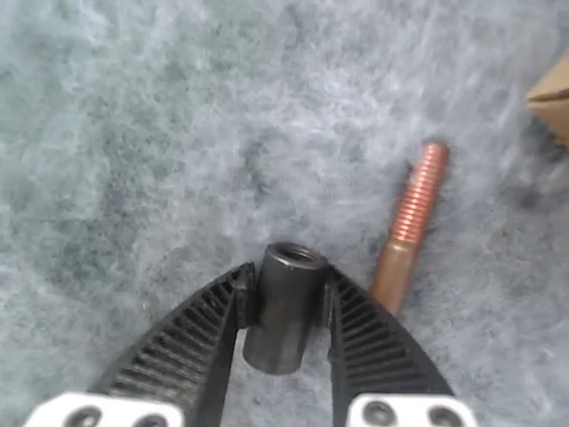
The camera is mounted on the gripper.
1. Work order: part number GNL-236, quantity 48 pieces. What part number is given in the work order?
GNL-236
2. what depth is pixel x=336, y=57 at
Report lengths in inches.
4.4
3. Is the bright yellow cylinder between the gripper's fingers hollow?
The cylinder is dark grey or black, not yellow; its top end has an opening.
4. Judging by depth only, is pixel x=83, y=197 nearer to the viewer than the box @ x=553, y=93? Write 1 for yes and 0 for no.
0
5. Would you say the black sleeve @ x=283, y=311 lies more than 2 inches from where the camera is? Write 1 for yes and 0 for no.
1
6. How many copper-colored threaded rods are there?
There is one copper-colored threaded rod.
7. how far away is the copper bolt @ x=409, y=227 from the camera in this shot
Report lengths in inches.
4.4
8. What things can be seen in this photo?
A dark hollow cylinder between two black gripper fingers, a copper-colored threaded rod, and the corner of a brown box on a mottled grey surface.
